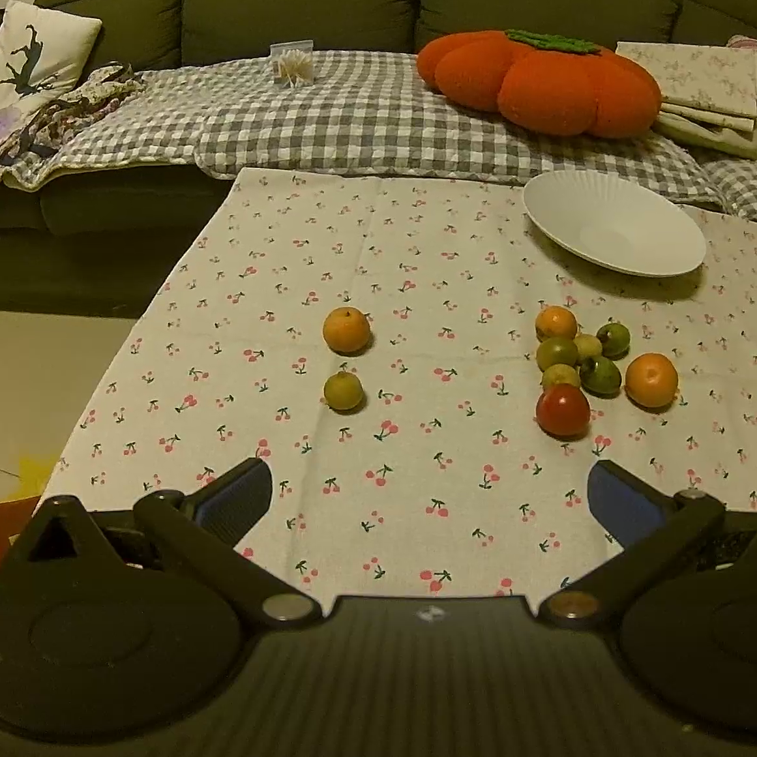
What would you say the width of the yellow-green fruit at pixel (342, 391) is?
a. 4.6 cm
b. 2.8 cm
b. 2.8 cm
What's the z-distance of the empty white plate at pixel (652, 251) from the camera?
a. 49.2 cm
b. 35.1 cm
a. 49.2 cm
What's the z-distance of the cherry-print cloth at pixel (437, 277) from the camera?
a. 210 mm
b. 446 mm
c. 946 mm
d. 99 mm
b. 446 mm
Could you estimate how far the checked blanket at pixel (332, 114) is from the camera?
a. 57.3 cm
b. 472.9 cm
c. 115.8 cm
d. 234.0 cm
a. 57.3 cm
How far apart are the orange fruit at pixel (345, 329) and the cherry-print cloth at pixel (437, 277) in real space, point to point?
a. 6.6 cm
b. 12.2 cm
b. 12.2 cm
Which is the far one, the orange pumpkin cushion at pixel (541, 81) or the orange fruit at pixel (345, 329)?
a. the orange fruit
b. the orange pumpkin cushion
b. the orange pumpkin cushion
